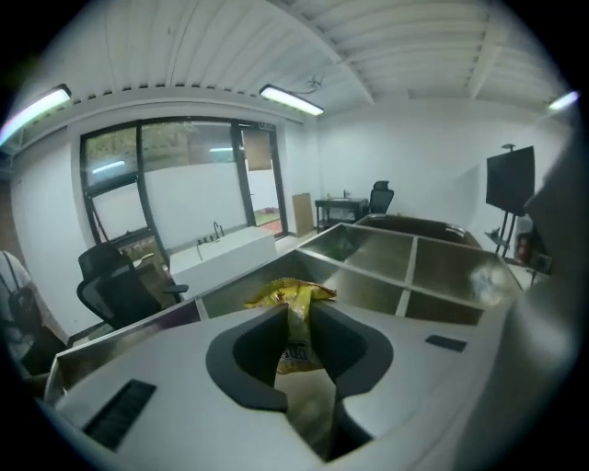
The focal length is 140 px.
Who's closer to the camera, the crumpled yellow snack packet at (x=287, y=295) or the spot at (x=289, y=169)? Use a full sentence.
Measured from the camera, the closer of the crumpled yellow snack packet at (x=287, y=295) and the spot at (x=289, y=169) is the crumpled yellow snack packet at (x=287, y=295).
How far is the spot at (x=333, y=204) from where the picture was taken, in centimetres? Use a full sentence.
In this image, the depth of the spot at (x=333, y=204) is roughly 259.6 cm.
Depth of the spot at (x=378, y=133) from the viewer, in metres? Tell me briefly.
The spot at (x=378, y=133) sits 1.930 m from the camera.
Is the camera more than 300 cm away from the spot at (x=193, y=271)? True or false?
False
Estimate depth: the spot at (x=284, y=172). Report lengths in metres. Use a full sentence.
In this image, the depth of the spot at (x=284, y=172) is roughly 2.651 m.
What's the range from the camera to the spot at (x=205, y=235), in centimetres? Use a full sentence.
From the viewpoint of this photo, the spot at (x=205, y=235) is 187.6 cm away.
